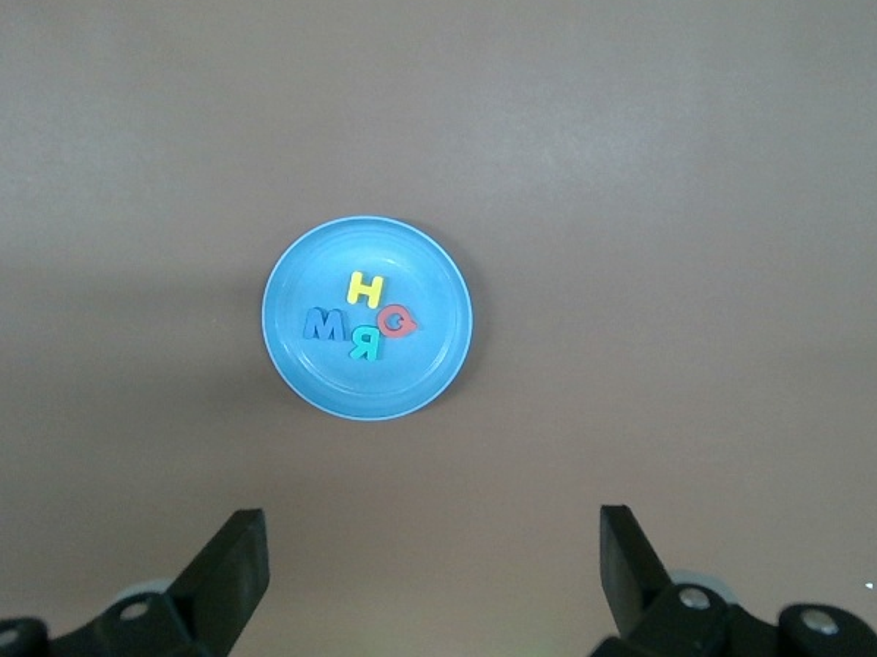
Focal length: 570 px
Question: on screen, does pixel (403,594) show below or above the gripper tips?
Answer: Pixel (403,594) appears below the gripper tips in the frame.

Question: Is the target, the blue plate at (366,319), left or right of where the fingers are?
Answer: Hmm, left.

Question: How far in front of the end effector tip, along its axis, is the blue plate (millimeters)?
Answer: Close to 390 mm.

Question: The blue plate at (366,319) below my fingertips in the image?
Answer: No.

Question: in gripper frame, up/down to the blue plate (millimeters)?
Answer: Just 4 mm up.

